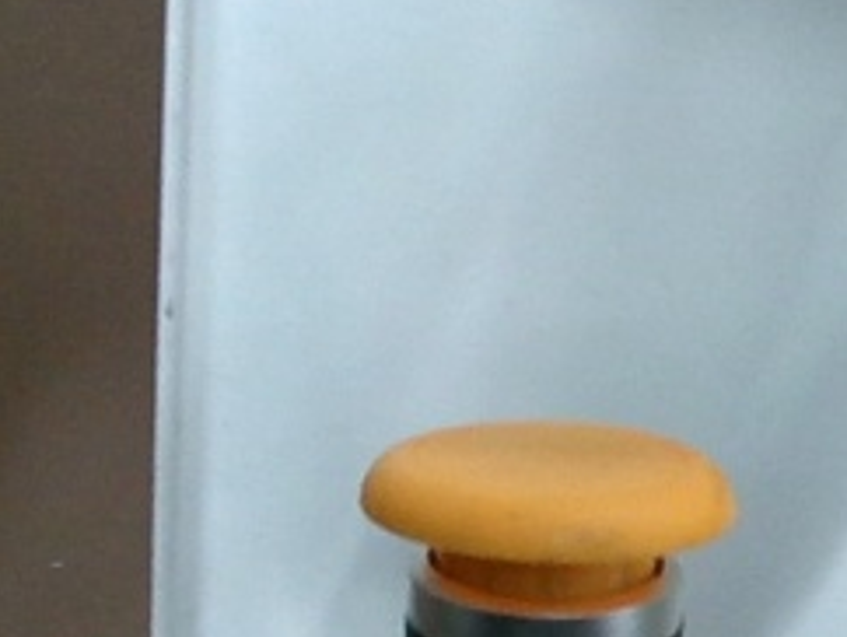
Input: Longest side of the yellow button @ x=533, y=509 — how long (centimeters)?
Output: about 4.1 cm
